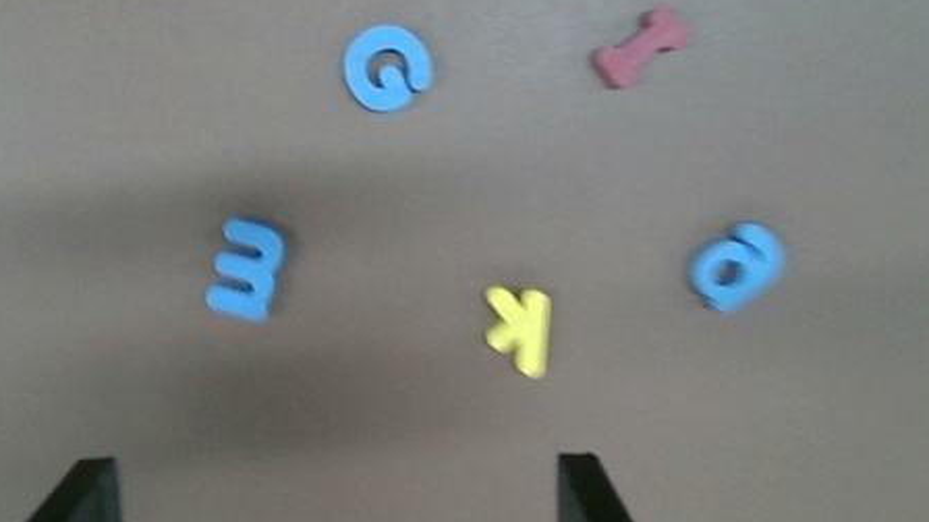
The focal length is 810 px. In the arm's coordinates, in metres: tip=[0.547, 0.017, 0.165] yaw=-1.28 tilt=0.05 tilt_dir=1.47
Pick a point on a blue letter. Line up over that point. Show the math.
Blue letter: at (384, 94)
Spot straight below the gripper: (382, 290)
Gap right in the image ≈ 0.003 m
Gap up in the image ≈ 0.080 m
Image right, in the arm's axes = (cos(yaw), sin(yaw)) = (cos(-1.28), sin(-1.28)) = (0.287, -0.958)
Image up, in the arm's axes = (-sin(yaw), cos(yaw)) = (0.958, 0.287)
Move = gap right * image right + gap up * image up = 0.003 * (0.287, -0.958) + 0.080 * (0.958, 0.287) = (0.078, 0.020) m
Goal = tip + move = (0.547, 0.017) + (0.078, 0.020) = (0.625, 0.037) m
Length of the move = sqrt(0.078^2 + 0.020^2) = 0.081 m
Already lined up (within 0.02 m)? 0.081 >= 0.02, so no
